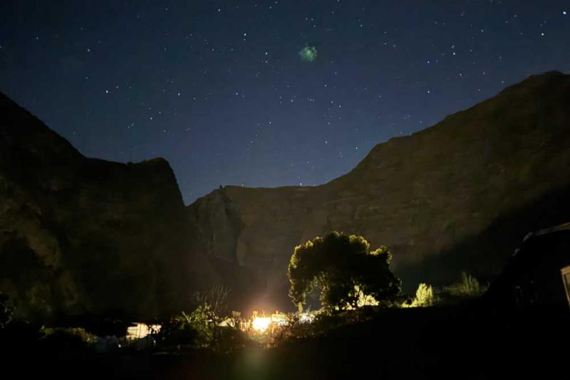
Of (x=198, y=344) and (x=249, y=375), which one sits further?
(x=198, y=344)

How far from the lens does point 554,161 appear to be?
242ft

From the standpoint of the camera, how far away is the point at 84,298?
158 feet

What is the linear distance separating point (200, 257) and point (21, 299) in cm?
3834

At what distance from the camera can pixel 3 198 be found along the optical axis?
4269cm

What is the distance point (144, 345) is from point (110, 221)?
47.6 m

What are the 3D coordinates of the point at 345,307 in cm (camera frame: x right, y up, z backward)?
(418, -808, -2531)

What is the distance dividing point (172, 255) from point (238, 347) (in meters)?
58.6

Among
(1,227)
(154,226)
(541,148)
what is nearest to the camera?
(1,227)

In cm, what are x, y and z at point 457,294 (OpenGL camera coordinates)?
(1426, -862, -3048)

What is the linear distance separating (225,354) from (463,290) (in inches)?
1052

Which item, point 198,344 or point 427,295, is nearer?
point 198,344

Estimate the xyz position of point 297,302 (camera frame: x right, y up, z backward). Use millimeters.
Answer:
(967, -8754, -28625)

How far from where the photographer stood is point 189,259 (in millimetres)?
72188

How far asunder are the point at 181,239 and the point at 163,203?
7850 mm

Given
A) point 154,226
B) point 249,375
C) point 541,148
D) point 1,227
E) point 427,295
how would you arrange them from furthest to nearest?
point 541,148 > point 154,226 > point 1,227 > point 427,295 > point 249,375

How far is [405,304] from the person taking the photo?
26.3 metres

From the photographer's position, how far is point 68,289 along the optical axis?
4628 centimetres

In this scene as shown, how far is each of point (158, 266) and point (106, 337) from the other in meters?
49.3

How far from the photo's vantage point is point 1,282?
38438 mm

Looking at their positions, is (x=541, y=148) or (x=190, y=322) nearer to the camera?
(x=190, y=322)

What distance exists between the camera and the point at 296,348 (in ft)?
37.0

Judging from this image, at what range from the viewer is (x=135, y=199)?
207 ft
